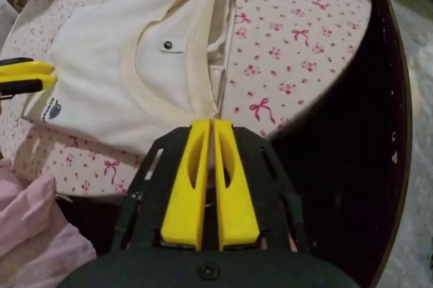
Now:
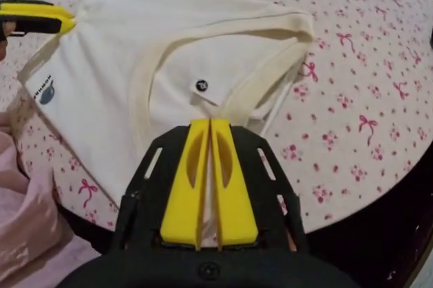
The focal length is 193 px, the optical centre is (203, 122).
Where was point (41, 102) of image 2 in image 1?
[51, 118]
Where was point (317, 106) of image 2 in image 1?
[257, 37]
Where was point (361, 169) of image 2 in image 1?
[309, 62]
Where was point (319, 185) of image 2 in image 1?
[282, 83]
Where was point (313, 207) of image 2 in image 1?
[285, 99]
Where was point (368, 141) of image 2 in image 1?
[306, 44]
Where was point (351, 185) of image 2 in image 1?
[307, 75]
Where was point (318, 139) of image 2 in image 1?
[266, 56]
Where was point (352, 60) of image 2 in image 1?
[272, 0]
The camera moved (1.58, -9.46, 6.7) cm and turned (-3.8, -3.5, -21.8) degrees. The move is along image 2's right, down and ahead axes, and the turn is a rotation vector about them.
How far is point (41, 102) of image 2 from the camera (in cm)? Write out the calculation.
In image 1: (51, 118)
Lens distortion: too large to triangulate
Depth by eye ≈ 24.2 cm
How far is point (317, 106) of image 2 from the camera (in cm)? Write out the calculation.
In image 1: (257, 37)
Lens distortion: too large to triangulate
Depth by eye ≈ 21.3 cm
